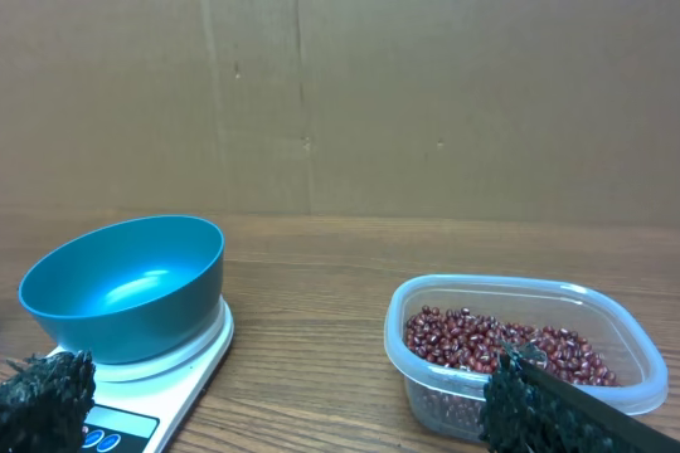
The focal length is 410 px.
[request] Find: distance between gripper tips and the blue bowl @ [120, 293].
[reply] 362 mm.
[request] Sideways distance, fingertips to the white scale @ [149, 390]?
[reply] Left by 114 mm.
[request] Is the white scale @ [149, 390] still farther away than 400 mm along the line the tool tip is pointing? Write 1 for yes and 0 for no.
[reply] 0
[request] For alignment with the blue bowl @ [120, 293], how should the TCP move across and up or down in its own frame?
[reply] Left by 177 mm, down by 162 mm.
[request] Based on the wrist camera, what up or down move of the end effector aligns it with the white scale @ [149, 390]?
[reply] Down by 178 mm.
